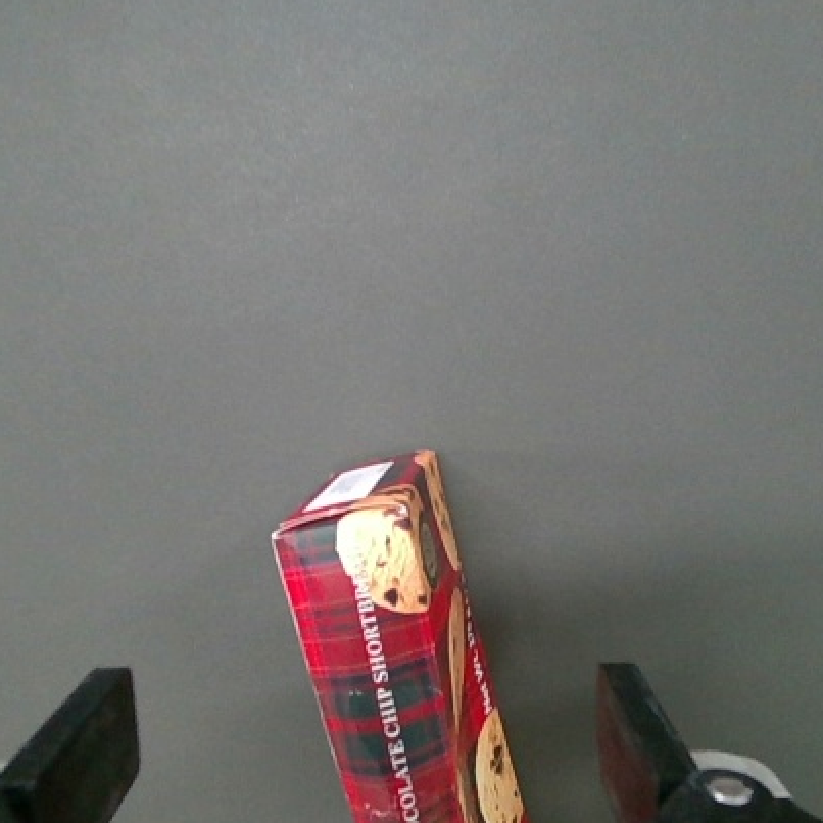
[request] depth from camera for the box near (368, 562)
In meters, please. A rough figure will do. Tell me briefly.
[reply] Approximately 0.22 m.
